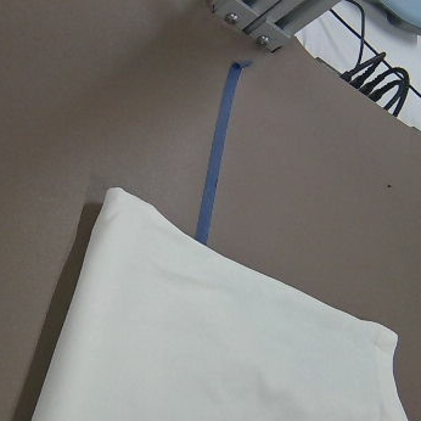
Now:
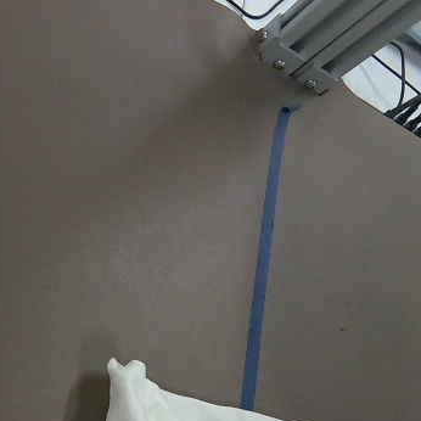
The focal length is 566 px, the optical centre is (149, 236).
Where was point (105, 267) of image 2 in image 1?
[40, 219]
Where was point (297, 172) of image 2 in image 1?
[245, 130]
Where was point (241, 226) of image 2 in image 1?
[184, 183]
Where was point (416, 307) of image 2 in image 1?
[356, 267]
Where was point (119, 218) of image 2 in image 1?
[57, 170]
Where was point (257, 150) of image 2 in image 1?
[204, 106]
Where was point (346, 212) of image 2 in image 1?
[292, 172]
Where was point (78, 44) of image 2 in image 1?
out of view
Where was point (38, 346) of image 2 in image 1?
out of view
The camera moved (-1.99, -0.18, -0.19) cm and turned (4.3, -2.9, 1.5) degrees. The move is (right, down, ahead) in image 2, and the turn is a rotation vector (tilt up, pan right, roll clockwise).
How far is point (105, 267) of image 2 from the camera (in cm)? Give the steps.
Same point in image 1: (40, 219)
Lens distortion: small
With the camera's turn undone = (40, 219) rotated by (-4.3, 2.9, -1.5) degrees = (70, 264)
Shift in x = 70 − 105 = -35 px
Pixels from centre = 70 − 149 = -79 px
Depth = (focal length × move right − pixels from centre × move ahead) ÷ shift = (566 × (-1.99) − (-79) × (-0.19)) ÷ (-35) = (-1126.34 − 15.01) ÷ (-35) = -1141.35 ÷ (-35) = 32.6 cm
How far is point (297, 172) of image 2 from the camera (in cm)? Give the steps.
Same point in image 1: (245, 130)
Lens distortion: small
With the camera's turn undone = (245, 130) rotated by (-4.3, 2.9, -1.5) degrees = (271, 170)
Shift in x = 271 − 297 = -26 px
Pixels from centre = 271 − 149 = 122 px
Depth = (focal length × move right − pixels from centre × move ahead) ÷ shift = (566 × (-1.99) − 122 × (-0.19)) ÷ (-26) = (-1126.34 − (-23.18)) ÷ (-26) = -1103.16 ÷ (-26) = 42.4 cm
